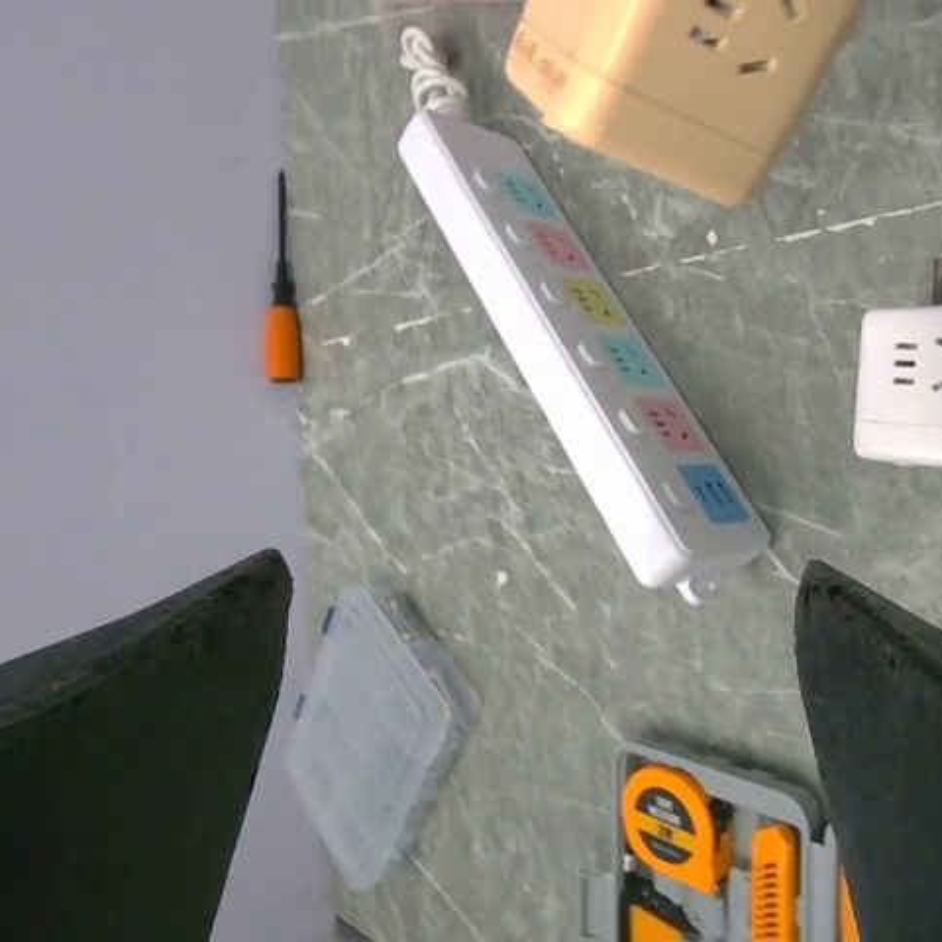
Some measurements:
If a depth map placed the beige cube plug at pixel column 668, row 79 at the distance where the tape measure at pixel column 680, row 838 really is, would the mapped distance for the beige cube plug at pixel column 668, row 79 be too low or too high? Too high
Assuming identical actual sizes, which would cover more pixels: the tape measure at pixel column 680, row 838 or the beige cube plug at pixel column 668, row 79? The beige cube plug
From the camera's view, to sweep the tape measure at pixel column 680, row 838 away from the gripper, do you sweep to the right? Yes
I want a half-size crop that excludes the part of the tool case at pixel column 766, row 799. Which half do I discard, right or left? Right
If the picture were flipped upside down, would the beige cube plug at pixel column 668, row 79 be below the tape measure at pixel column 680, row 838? Yes
